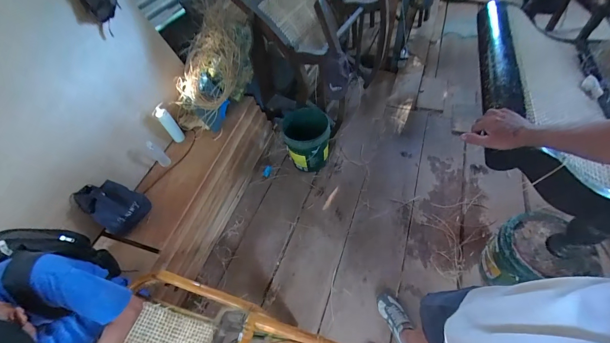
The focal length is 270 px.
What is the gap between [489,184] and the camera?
1475 mm

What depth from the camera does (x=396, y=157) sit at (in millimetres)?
1662

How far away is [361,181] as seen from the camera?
5.187ft

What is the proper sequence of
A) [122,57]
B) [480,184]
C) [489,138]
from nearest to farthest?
[489,138], [122,57], [480,184]

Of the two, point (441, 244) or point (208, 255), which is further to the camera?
point (208, 255)

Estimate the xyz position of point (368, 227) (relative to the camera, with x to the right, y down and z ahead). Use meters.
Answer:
(0.344, 0.302, 1.432)

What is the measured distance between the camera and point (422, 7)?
230.7cm

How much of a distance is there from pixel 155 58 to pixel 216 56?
1.097ft

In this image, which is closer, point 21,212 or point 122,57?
point 21,212

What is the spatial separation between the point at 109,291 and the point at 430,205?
4.697 ft

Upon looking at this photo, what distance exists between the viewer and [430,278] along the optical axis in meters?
1.247

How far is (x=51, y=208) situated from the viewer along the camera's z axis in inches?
46.72

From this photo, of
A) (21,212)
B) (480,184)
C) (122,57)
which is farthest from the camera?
(480,184)

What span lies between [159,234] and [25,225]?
19.85 inches

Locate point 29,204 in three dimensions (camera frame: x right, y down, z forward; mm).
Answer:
(-1175, 142, 1133)

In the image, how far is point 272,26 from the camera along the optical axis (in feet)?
4.644

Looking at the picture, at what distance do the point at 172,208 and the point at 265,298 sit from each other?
0.752 metres

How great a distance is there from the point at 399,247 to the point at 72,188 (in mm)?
1597

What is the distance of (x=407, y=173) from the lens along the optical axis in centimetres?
158.7

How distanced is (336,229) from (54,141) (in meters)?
1.398

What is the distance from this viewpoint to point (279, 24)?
1407 millimetres

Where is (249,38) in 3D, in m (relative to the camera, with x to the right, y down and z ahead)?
(-0.325, -0.774, 1.541)

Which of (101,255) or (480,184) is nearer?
(101,255)
